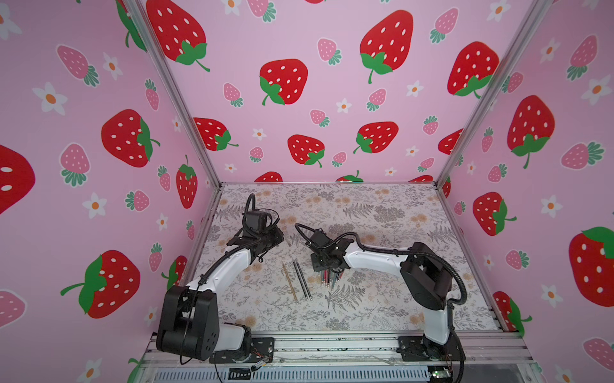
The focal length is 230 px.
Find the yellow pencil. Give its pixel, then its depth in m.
(294, 293), 0.874 m
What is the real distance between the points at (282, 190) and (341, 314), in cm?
66.2
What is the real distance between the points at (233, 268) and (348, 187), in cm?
81.0
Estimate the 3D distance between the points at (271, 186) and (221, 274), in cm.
77.0
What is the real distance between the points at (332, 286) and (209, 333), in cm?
53.1
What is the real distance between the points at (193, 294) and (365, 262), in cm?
39.4
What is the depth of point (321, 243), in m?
0.722
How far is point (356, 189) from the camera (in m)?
1.222
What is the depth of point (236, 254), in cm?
58.1
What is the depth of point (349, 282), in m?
0.903
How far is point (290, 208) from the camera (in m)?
1.142
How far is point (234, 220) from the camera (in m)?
1.095
